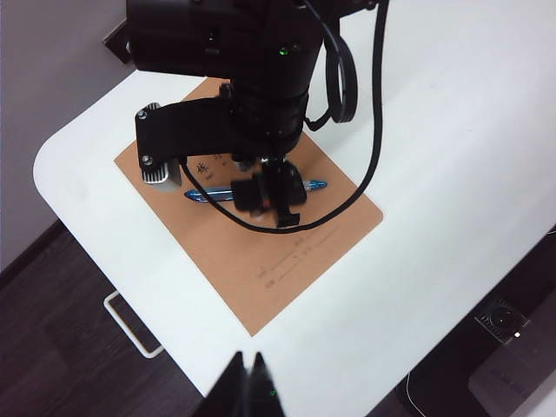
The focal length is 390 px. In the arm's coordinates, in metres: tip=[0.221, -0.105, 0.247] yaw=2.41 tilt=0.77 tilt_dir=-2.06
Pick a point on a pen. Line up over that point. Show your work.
Pen: at (219, 193)
Spot straight below the gripper: (345, 322)
Offset right in the picture ≈ -0.128 m
Offset up in the picture ≈ 0.129 m
Picture right, in the arm's axes = (cos(yaw), sin(yaw)) = (cos(2.41), sin(2.41)) = (-0.744, 0.668)
Picture up, in the arm's axes = (-sin(yaw), cos(yaw)) = (-0.668, -0.744)
Move = offset right * picture right + offset up * picture up = -0.128 * (-0.744, 0.668) + 0.129 * (-0.668, -0.744) = (0.009, -0.181) m
Goal = tip + move = (0.221, -0.105) + (0.009, -0.181) = (0.230, -0.286) m
Length of the move = sqrt(0.009^2 + (-0.181)^2) = 0.181 m
Lined up before the move (within 0.02 m)? 0.181 >= 0.02, so no
